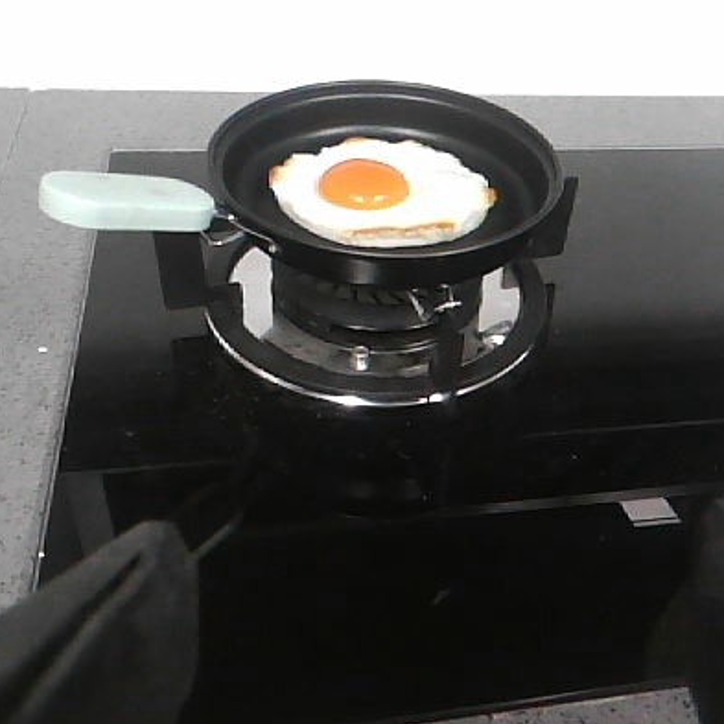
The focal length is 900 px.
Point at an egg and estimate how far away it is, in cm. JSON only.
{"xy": [363, 192], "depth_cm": 41.9}
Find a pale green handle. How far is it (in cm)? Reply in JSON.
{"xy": [109, 201], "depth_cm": 32.2}
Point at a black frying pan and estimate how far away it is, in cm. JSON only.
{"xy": [306, 118], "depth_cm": 46.8}
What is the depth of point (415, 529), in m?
0.37
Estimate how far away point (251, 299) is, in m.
0.45
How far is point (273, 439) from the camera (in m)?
0.40
